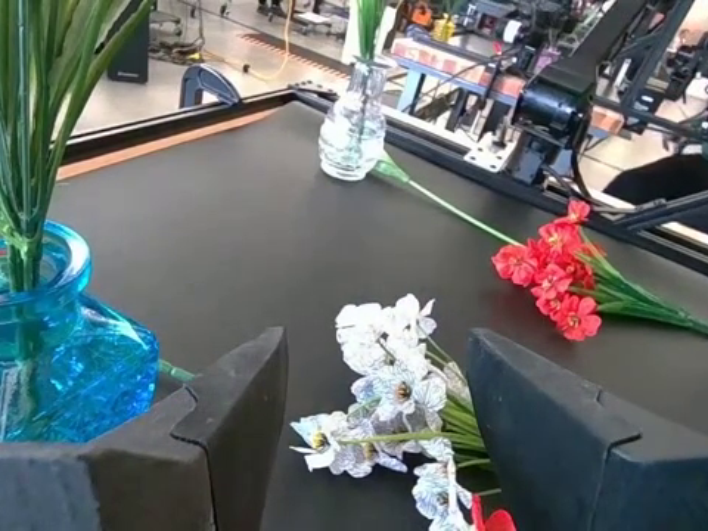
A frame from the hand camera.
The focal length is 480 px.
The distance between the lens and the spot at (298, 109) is twenty-nine inches.
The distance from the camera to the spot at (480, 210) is twenty-three inches.
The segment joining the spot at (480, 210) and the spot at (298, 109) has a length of thirteen inches.
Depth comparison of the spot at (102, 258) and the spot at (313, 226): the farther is the spot at (313, 226).
